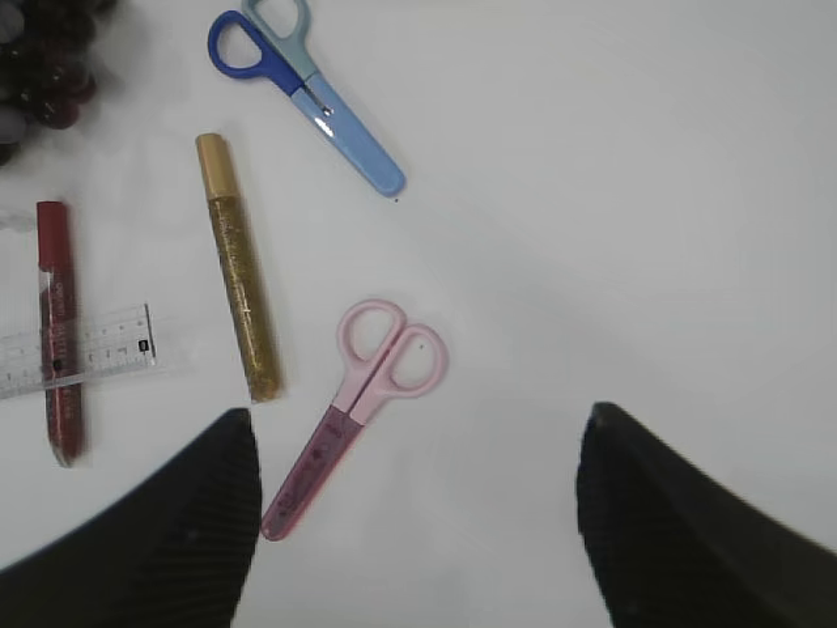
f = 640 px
If a scanner read the photo column by column starting from the right, which would it reach first: the pink scissors seen at (370, 385) or the ruler seen at (114, 343)?
=> the pink scissors
Suppose I flip the picture like a mirror. Where does the ruler seen at (114, 343) land relative to the pink scissors seen at (370, 385): right or left?
=> right
